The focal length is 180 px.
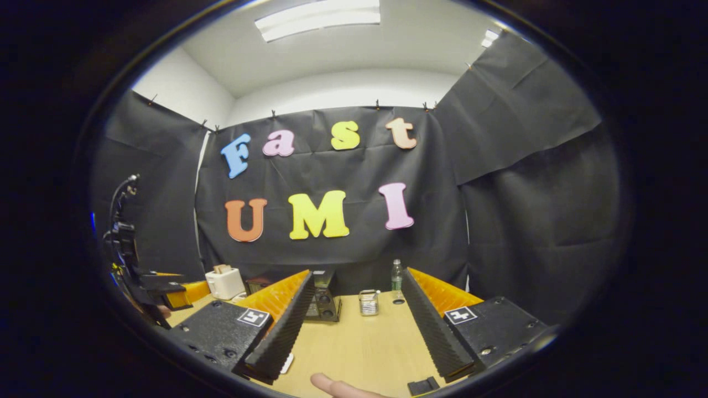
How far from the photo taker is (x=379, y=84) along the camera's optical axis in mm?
1403

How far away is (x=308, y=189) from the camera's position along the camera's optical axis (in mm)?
1071

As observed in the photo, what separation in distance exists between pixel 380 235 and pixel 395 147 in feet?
2.217

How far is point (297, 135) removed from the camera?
1.140 m

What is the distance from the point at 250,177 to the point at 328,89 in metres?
1.183

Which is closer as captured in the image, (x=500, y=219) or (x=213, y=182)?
(x=500, y=219)

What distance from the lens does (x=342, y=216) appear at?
1.037 metres

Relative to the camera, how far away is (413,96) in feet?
4.342

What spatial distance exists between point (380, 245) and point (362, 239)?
11.3 centimetres

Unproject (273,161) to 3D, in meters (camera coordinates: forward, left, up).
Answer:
(1.067, 0.544, 0.315)

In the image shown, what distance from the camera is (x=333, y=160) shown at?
44.23 inches

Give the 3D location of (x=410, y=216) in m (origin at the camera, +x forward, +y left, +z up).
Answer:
(1.036, -0.338, -0.095)

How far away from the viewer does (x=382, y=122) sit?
1.201 meters

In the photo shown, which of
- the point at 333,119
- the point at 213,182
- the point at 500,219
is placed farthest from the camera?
the point at 333,119

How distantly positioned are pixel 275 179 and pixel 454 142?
1.228m

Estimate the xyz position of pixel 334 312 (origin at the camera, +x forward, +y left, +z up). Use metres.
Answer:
(0.522, 0.072, -0.446)

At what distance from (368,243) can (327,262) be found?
0.873 feet

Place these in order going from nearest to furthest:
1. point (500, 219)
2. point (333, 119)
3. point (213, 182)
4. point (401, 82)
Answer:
point (500, 219) < point (213, 182) < point (333, 119) < point (401, 82)

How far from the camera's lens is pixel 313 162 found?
1116 millimetres

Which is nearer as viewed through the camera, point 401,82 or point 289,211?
point 289,211

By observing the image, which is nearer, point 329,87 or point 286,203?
point 286,203

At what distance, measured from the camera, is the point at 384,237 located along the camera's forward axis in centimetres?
100.1

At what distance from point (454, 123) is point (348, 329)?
142.8 centimetres
